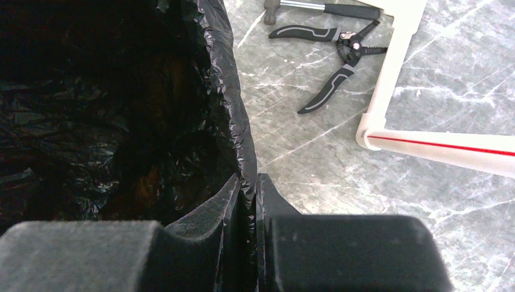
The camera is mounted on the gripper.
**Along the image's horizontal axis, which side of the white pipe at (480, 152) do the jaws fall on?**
Left

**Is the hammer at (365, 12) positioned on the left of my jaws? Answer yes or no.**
No

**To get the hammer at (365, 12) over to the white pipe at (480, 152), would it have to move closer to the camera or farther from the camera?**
Closer

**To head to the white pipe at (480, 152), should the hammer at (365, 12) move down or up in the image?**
Down

